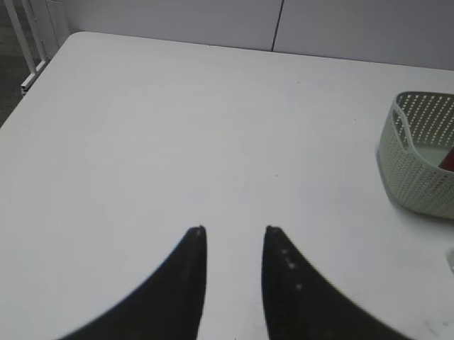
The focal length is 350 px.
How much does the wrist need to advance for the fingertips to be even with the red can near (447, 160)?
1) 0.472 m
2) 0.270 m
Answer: 2
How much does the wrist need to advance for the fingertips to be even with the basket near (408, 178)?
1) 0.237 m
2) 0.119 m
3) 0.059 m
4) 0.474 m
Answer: 1
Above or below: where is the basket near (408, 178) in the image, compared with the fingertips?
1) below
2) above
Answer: 2
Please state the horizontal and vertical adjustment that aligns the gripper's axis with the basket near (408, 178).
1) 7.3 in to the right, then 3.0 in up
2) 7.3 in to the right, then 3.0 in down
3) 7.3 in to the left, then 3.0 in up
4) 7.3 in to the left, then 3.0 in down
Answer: 2
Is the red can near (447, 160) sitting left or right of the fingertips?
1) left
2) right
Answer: 2
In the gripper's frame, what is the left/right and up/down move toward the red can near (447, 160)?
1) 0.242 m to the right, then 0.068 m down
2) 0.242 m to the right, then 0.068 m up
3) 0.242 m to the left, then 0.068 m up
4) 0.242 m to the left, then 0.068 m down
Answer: 1
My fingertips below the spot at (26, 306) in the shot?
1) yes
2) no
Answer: 2
